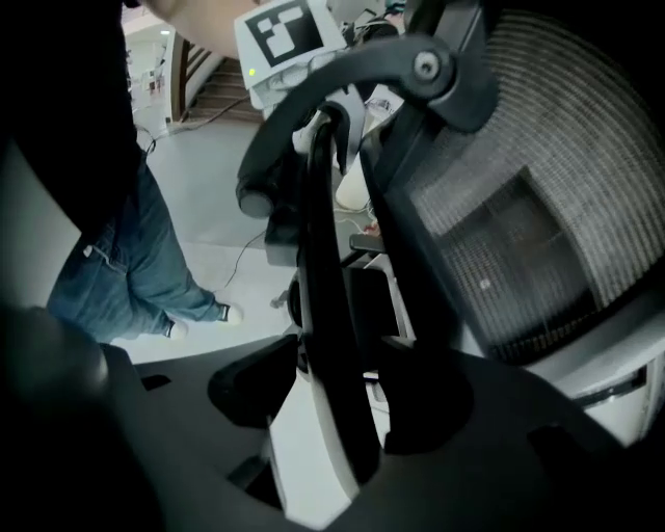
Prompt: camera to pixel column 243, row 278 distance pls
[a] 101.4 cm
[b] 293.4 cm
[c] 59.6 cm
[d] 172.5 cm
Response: [a] 101.4 cm

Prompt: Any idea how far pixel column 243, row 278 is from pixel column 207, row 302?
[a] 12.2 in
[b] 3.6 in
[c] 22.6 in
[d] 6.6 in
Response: [a] 12.2 in

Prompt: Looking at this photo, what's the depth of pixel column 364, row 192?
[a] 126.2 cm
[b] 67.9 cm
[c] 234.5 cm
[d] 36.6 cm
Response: [a] 126.2 cm

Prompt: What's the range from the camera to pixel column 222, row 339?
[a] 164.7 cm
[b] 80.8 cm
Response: [b] 80.8 cm

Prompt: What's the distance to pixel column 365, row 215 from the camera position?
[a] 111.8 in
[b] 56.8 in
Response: [b] 56.8 in

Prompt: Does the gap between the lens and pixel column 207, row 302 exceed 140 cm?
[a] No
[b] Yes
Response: [a] No

